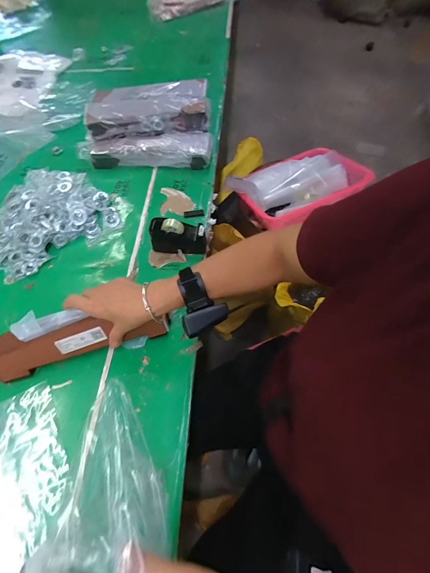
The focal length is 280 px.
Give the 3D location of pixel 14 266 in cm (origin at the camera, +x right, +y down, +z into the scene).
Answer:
(-42.0, -4.2, 58.9)

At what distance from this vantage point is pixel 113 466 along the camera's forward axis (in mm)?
326

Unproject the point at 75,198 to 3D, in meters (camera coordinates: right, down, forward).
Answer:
(-0.330, -0.209, 0.667)

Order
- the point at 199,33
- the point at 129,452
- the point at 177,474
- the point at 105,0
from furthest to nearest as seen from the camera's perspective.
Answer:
the point at 105,0 → the point at 199,33 → the point at 177,474 → the point at 129,452

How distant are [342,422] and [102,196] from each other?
0.655 m

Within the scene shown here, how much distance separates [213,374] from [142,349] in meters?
0.153

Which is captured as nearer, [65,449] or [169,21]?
[65,449]

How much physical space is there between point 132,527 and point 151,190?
632 mm

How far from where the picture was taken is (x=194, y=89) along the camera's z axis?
69.8 centimetres

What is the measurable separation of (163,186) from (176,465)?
23.12 inches

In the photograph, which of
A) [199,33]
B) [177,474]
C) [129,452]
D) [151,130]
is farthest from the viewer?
[199,33]

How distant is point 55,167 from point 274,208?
2.044 ft

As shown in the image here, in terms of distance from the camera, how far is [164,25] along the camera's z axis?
1.029m

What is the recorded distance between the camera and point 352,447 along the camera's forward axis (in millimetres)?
246

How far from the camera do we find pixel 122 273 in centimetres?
58.6

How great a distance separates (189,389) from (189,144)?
567 mm

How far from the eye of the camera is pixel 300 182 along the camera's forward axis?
31.95 inches

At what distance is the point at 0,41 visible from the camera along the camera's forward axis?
1.214 metres

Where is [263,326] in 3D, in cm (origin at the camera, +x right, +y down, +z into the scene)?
(19.8, 16.4, 114.2)

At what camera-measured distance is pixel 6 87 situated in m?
0.901

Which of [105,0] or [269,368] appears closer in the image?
[269,368]

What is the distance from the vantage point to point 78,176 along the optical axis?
2.296 ft

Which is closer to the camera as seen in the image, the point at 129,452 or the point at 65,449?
the point at 129,452
